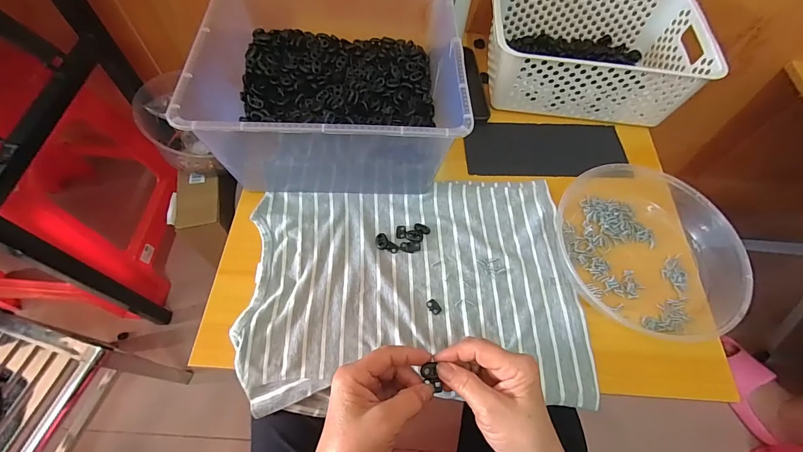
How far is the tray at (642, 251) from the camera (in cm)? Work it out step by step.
Endpoints: (563, 251), (746, 251)
True span ≈ 23.1 cm
Span in the image = 746 - 563 = 183 px
Focal length ≈ 370 px
Distance from the camera = focal length × true span / span in the image = 370 × 23.1 / 183 = 46.7 cm
